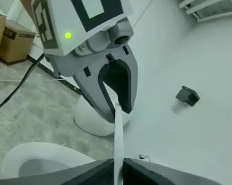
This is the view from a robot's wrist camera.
<question>I need to know which is nearer the camera, pixel (47, 108) or pixel (122, 95).</question>
<answer>Looking at pixel (47, 108) and pixel (122, 95), the camera sits closer to pixel (122, 95).</answer>
<question>Distance of pixel (154, 132) from the lens (centimetres)?</question>
<answer>The camera is separated from pixel (154, 132) by 87.5 cm.</answer>
<question>How far would I have to move to get from pixel (38, 49) to pixel (47, 108) in a straight line (centimetres)?</question>
<answer>The real-world distance between pixel (38, 49) and pixel (47, 108) is approximately 121.3 cm.</answer>
<question>How far off is pixel (135, 141) from whoever took this picture (centimetres)?</question>
<answer>Pixel (135, 141) lies at roughly 102.1 cm from the camera.</answer>
<question>How much distance separates the camera from pixel (38, 49) (centimetres)?</question>
<answer>Seen from the camera, pixel (38, 49) lies at a depth of 148.1 cm.</answer>
<question>Which is closer to where the photo was taken from, pixel (189, 53) or pixel (95, 46)?</question>
<answer>From the camera's viewpoint, the closer of pixel (189, 53) and pixel (95, 46) is pixel (95, 46).</answer>
